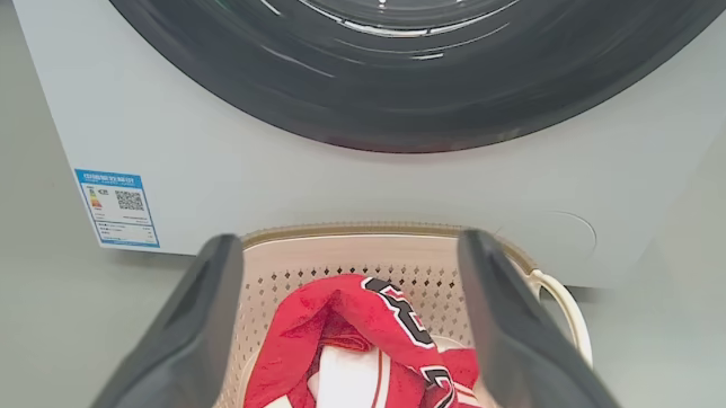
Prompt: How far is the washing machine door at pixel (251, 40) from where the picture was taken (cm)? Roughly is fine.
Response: Roughly 42 centimetres

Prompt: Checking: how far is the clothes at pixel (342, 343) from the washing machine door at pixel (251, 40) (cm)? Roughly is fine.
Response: Roughly 25 centimetres

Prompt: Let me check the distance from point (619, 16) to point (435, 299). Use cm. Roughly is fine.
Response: Roughly 27 centimetres

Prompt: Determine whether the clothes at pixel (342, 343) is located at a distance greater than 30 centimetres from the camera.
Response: Yes

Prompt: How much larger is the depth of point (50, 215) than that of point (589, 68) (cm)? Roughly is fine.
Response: Roughly 24 centimetres

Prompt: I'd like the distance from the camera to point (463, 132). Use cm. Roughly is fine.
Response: Roughly 43 centimetres

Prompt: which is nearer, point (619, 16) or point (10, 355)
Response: Point (619, 16)

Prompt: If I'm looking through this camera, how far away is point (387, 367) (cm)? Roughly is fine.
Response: Roughly 44 centimetres

